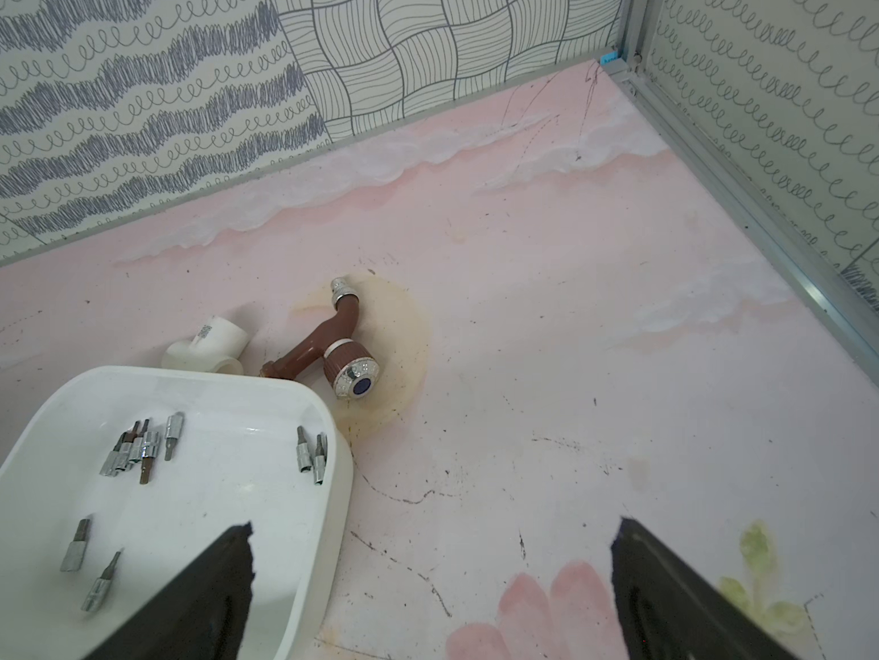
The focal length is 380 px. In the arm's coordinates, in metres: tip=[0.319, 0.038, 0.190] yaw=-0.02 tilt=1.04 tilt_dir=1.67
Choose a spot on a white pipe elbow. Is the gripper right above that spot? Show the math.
White pipe elbow: at (209, 347)
Where the gripper would land: (481, 569)
Error right in the image ≈ -0.214 m
Error up in the image ≈ 0.145 m
Image right, in the arm's axes = (cos(yaw), sin(yaw)) = (cos(-0.02), sin(-0.02)) = (1.000, -0.020)
Image up, in the arm's axes = (-sin(yaw), cos(yaw)) = (0.020, 1.000)
Move = error right × image right + error up × image up = -0.214 × (1.000, -0.020) + 0.145 × (0.020, 1.000) = (-0.211, 0.149) m
New position = tip + move = (0.319, 0.038) + (-0.211, 0.149) = (0.108, 0.187) m
Length of the move = √((-0.211)² + 0.149²) = 0.258 m
Lined up (within 0.02 m)? 0.258 ≥ 0.02, so no
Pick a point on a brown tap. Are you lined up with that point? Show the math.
Brown tap: at (343, 350)
Where the gripper would land: (481, 569)
Error right in the image ≈ -0.095 m
Error up in the image ≈ 0.132 m
Image right, in the arm's axes = (cos(yaw), sin(yaw)) = (cos(-0.02), sin(-0.02)) = (1.000, -0.020)
Image up, in the arm's axes = (-sin(yaw), cos(yaw)) = (0.020, 1.000)
Move = error right × image right + error up × image up = -0.095 × (1.000, -0.020) + 0.132 × (0.020, 1.000) = (-0.092, 0.134) m
New position = tip + move = (0.319, 0.038) + (-0.092, 0.134) = (0.227, 0.172) m
Length of the move = √((-0.092)² + 0.134²) = 0.163 m
Lined up (within 0.02 m)? 0.163 ≥ 0.02, so no
